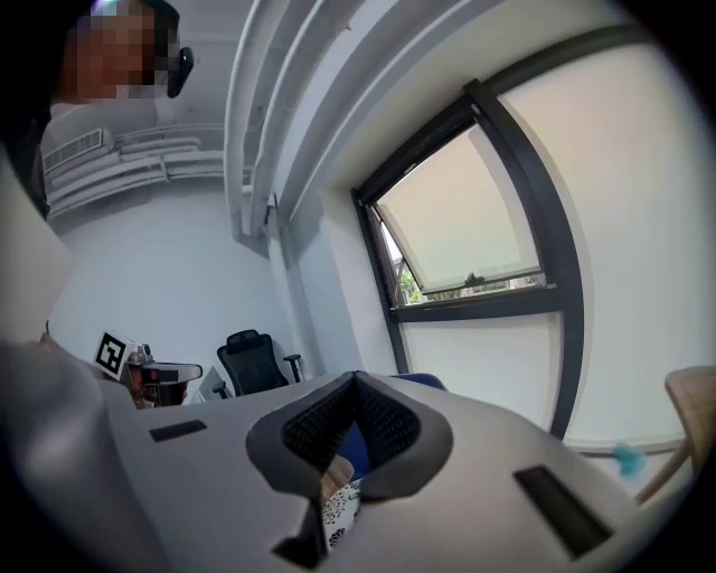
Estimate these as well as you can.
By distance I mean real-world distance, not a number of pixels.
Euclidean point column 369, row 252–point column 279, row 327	111.2 cm
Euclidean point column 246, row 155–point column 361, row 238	126.1 cm
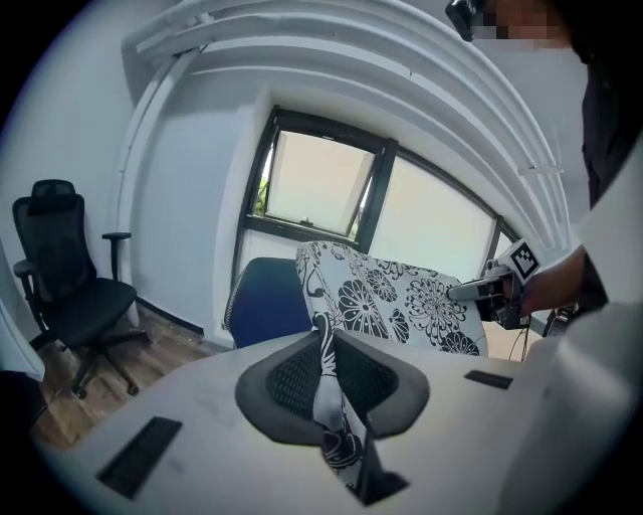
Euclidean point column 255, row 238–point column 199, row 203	46.0 cm
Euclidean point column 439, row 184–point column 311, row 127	111.1 cm
